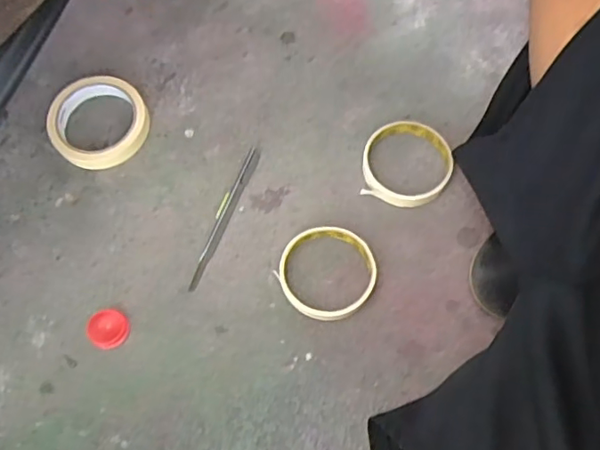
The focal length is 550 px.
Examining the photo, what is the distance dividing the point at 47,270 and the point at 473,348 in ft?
1.296

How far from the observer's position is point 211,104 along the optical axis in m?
0.576

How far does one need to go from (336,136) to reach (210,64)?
15.9 cm

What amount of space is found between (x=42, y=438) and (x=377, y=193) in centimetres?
36.3

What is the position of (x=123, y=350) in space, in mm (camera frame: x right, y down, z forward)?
(-156, 111, 489)

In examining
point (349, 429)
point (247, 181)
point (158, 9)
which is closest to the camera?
point (349, 429)

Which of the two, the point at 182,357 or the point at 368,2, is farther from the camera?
the point at 368,2

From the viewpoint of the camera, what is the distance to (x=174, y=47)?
23.65 inches

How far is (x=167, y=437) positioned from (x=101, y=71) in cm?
38.3

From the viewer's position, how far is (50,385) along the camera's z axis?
1.582 feet

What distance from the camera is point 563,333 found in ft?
1.080

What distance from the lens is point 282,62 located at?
58.9cm

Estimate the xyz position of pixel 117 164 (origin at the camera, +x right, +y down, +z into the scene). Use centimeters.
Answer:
(-18.3, -6.0, 55.6)

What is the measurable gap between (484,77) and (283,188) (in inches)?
9.55

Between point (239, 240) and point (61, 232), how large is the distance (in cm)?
17.2

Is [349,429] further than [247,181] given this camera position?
No

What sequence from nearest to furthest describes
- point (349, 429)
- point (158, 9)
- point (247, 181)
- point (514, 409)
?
1. point (514, 409)
2. point (349, 429)
3. point (247, 181)
4. point (158, 9)

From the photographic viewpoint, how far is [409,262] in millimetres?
506

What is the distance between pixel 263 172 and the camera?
1.795 feet

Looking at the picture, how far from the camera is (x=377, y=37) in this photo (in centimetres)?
59.9

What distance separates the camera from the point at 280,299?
50.3cm

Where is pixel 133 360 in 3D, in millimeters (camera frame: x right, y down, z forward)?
(-146, 119, 486)

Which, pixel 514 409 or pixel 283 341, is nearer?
pixel 514 409
